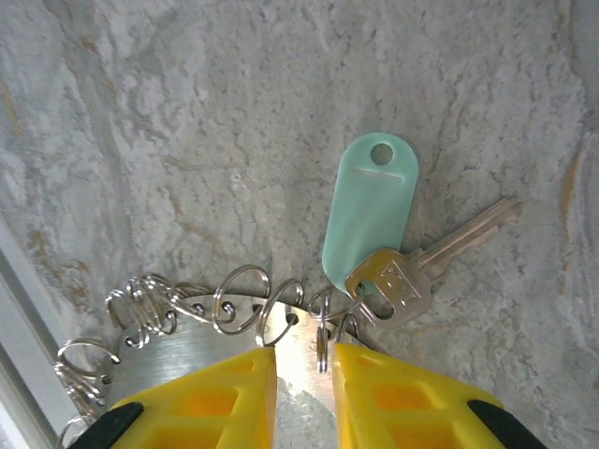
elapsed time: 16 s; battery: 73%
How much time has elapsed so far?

The elapsed time is 16 seconds.

How far is the keys at column 409, row 282 away from the surface at column 126, row 215? Give it in mm.

99

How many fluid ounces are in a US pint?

16 fluid ounces

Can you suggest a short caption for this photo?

Key and tag on grey stone

farther from camera: the surface at column 82, row 188 or the keys at column 409, row 282?

surface at column 82, row 188

Camera-to-surface at column 86, row 191 range? Give it in mm.

132

What's the range from the camera to the surface at column 85, row 96? Give it in mm.

124

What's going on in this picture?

A yellow gripper is positioned near a metal plate lined with small rings, beside a key and a green plastic tag on a grey stone-like surface.

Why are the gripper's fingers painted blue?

They're actually yellow.

